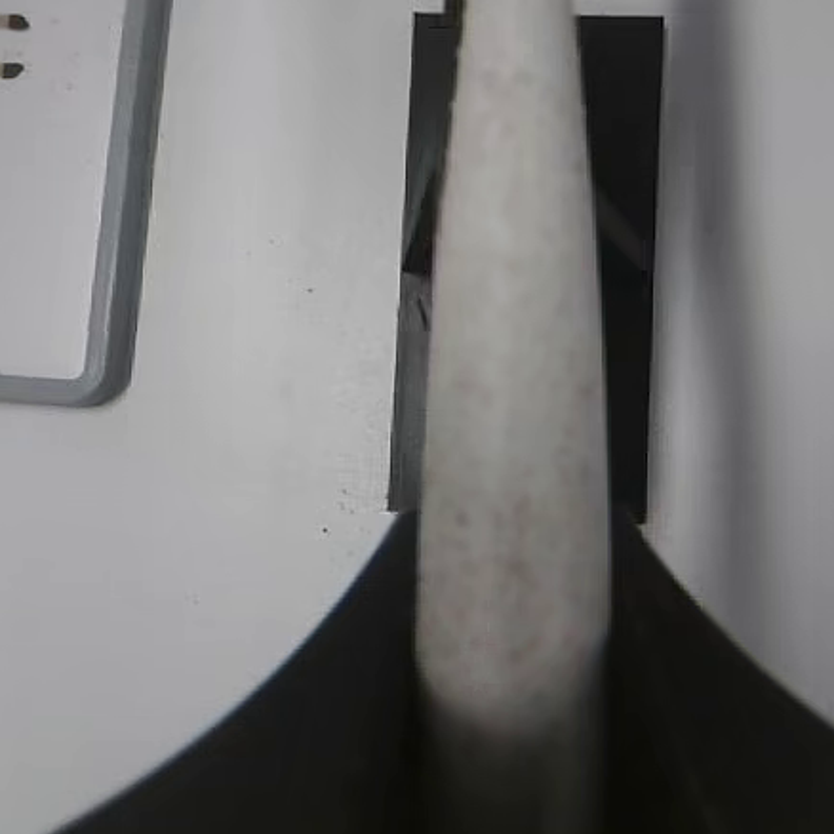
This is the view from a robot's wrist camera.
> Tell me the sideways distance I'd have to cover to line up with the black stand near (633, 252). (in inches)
Looks like 1.4 inches to the right.
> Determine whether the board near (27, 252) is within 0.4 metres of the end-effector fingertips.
Yes.
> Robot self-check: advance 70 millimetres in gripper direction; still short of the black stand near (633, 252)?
Yes.
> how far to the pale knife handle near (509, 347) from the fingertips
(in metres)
About 0.045 metres straight-line.
